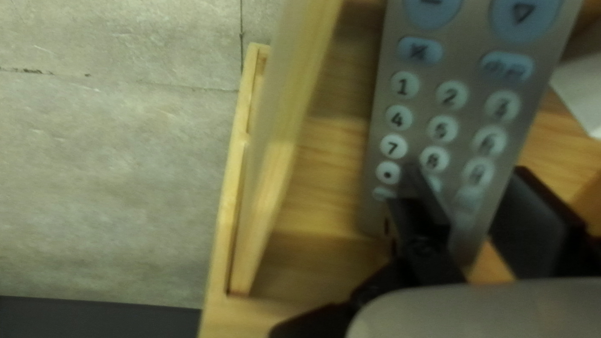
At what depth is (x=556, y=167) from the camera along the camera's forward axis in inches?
7.47

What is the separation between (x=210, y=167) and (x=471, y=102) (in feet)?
0.743

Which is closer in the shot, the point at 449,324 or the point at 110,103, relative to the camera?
the point at 449,324

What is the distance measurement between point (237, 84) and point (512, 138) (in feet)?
0.576

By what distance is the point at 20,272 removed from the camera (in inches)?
17.36

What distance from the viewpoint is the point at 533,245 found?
137mm

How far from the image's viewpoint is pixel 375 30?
0.465ft

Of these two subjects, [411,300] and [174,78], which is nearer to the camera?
[411,300]

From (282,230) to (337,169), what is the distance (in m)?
0.037

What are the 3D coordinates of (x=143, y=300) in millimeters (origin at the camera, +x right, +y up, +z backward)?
(-175, -147, -480)

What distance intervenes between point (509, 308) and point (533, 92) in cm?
7.1

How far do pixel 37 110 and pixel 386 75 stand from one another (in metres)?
0.252

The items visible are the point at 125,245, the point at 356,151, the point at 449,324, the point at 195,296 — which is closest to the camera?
the point at 449,324

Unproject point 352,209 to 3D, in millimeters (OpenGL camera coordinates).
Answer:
(21, -17, -185)

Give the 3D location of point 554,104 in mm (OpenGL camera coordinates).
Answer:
(95, 24, -169)

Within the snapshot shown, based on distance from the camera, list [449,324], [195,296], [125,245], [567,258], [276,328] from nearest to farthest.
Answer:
[449,324], [276,328], [567,258], [125,245], [195,296]

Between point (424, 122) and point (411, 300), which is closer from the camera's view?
point (411, 300)

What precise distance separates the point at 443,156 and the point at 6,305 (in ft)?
1.764

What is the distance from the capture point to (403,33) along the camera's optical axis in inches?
4.91

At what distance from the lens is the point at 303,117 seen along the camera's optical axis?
98 millimetres

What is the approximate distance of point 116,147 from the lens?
1.015 ft

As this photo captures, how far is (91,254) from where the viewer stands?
16.25 inches

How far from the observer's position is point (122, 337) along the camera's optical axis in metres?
0.481
